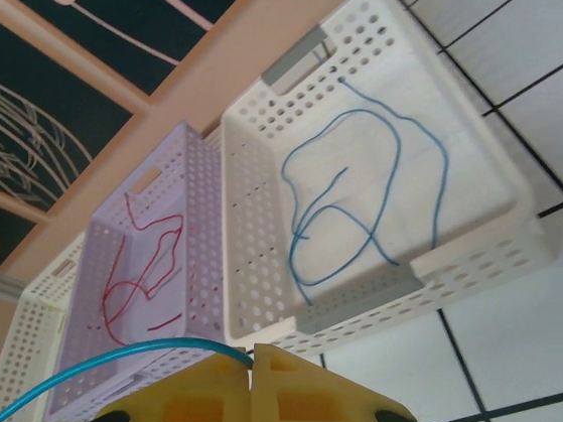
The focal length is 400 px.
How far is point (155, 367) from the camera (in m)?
0.37
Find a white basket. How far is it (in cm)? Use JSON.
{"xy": [490, 243], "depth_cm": 19.1}
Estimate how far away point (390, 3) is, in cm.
36.1
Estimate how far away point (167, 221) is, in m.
0.63
